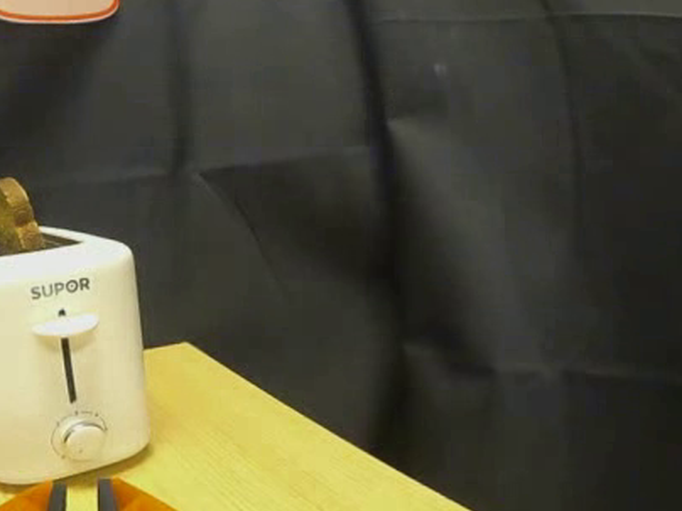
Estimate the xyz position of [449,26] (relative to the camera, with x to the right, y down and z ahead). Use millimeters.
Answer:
(133, -245, 497)

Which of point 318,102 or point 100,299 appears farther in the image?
point 318,102

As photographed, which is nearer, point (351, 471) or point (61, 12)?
point (351, 471)

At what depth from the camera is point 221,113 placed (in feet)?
1.886

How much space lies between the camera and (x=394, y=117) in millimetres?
538

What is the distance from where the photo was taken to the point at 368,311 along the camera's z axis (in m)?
0.590

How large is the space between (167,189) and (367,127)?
232mm

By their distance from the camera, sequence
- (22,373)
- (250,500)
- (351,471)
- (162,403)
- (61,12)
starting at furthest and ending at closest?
(61,12)
(162,403)
(351,471)
(250,500)
(22,373)

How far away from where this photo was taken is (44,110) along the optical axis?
0.459m

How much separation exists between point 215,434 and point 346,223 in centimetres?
29.3

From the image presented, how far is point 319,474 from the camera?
0.325 meters

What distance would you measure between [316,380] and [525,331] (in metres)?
0.254

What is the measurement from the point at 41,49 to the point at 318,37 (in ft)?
0.970

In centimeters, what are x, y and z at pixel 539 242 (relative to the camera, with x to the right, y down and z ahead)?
(19.3, -1.3, 48.9)

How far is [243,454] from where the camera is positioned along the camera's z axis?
34.7 centimetres

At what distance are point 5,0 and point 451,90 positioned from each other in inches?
17.83

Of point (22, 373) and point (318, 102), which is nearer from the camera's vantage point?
point (22, 373)

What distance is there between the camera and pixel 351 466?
0.337 meters

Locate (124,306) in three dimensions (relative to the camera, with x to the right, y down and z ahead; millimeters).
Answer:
(-129, 35, 303)

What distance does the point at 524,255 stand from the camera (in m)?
0.495

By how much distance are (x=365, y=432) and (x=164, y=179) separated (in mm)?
400

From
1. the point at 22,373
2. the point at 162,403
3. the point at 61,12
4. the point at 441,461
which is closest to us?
the point at 22,373

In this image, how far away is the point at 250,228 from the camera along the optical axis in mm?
603
